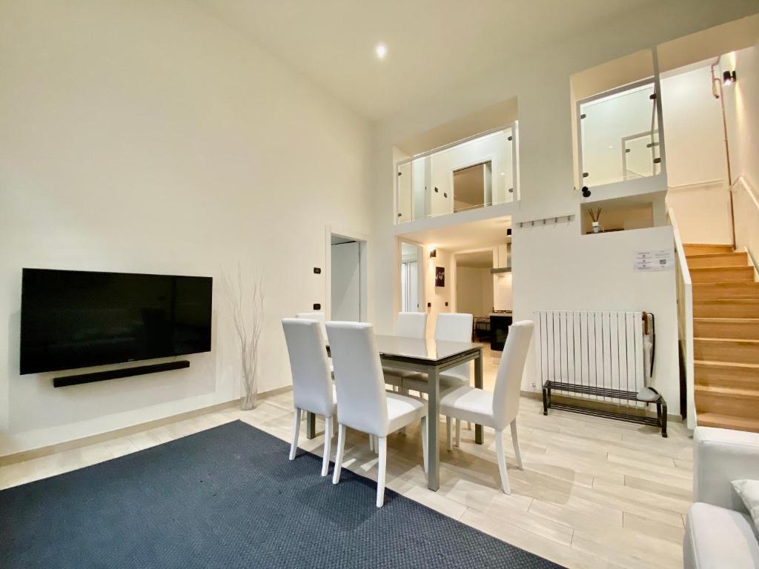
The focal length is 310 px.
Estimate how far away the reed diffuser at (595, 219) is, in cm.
386.9
